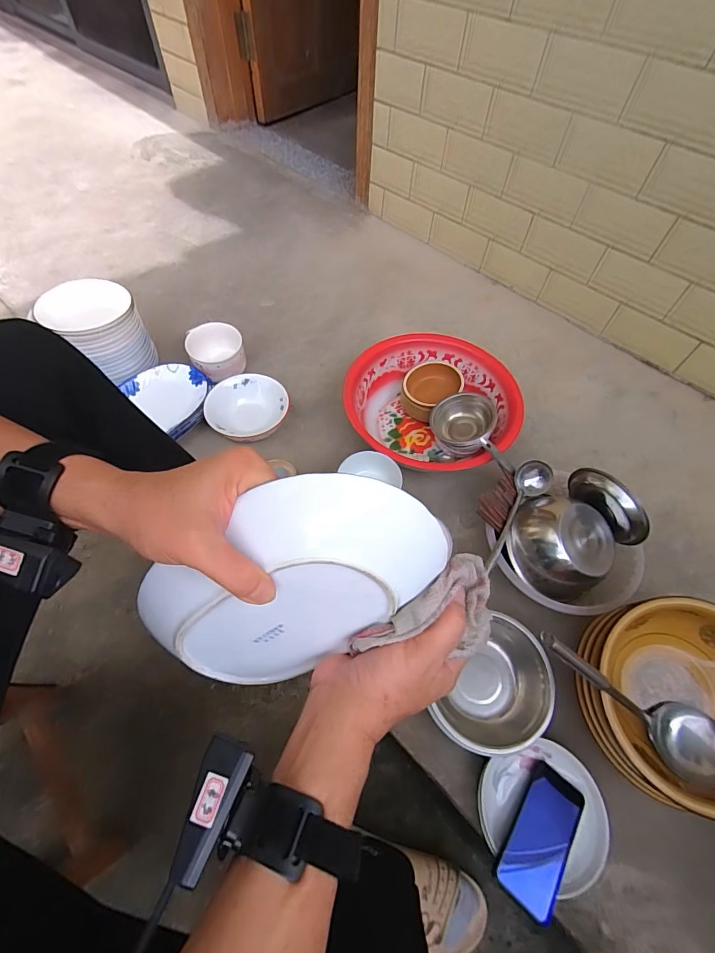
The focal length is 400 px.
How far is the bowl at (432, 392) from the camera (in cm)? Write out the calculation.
Opposite edges: (405, 412), (455, 366)
Actual span ~ 15.5 cm
Span in the image = sqrt((455 - 405)**2 + (412 - 366)**2) = 68 px
Distance from the camera = focal length * actual span / span in the image = 400 * 15.5 / 68 = 91.2 cm
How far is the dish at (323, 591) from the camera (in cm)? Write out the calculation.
Opposite edges: (180, 661), (403, 490)
Actual span ~ 21.0 cm
Span in the image = sqrt((403 - 180)**2 + (661 - 490)**2) = 281 px
Distance from the camera = focal length * actual span / span in the image = 400 * 21.0 / 281 = 29.9 cm
